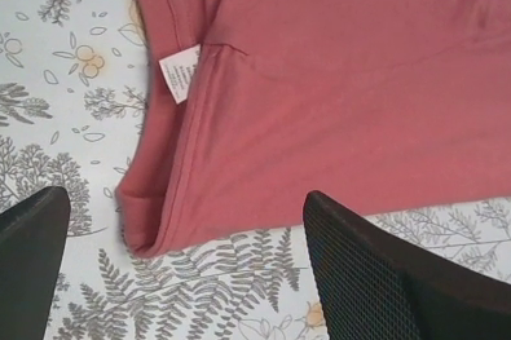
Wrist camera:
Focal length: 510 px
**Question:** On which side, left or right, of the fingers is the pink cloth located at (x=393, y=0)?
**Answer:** right

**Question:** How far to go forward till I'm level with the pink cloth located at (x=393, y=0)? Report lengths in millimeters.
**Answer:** 207mm

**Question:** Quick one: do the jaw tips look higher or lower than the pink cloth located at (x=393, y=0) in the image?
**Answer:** lower

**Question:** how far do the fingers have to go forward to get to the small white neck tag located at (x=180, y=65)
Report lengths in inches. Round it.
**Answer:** 5in

